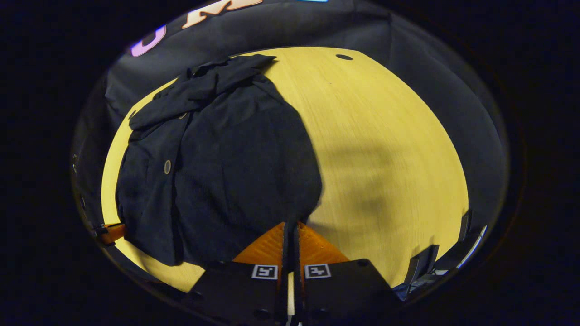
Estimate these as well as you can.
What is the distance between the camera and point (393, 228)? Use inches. That's 5.0 in.
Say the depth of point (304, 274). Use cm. Close to 6.4 cm.
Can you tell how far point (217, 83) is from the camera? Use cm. Roughly 20.3 cm from the viewpoint.
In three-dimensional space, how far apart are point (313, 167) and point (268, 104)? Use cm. ~12.7 cm
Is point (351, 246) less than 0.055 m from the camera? no
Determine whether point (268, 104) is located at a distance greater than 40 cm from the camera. no
